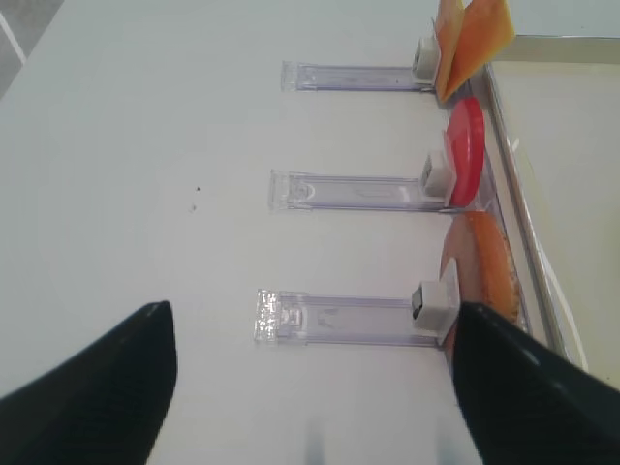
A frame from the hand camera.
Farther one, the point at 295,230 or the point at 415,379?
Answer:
the point at 295,230
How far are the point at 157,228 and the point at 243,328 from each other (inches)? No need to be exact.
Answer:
roughly 5 inches
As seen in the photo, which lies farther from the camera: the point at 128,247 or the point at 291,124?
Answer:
the point at 291,124
